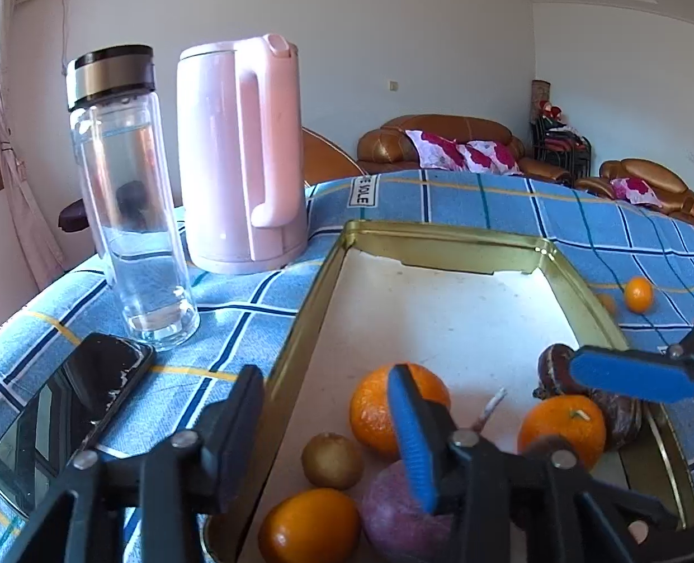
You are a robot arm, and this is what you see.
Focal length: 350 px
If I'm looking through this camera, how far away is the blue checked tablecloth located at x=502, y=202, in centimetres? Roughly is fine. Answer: 40 cm.
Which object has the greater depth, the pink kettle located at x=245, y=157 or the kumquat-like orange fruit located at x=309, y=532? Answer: The pink kettle.
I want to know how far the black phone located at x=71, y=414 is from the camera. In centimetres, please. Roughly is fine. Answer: 15 cm.
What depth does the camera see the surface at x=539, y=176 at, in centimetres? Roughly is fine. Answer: 282 cm.
